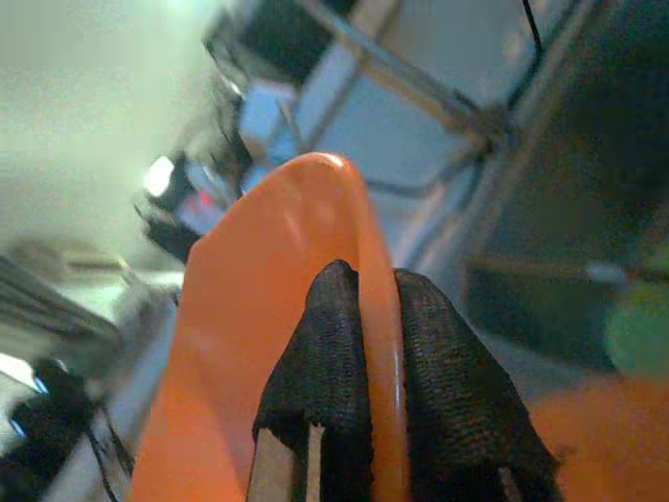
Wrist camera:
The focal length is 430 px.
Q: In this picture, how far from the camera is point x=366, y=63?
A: That's 20.4 inches.
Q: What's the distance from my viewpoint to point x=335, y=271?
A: Approximately 3.4 inches.
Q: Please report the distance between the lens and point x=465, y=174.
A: It's roughly 20.5 inches from the lens.
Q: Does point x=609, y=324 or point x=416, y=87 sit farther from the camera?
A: Point x=416, y=87 is further away.
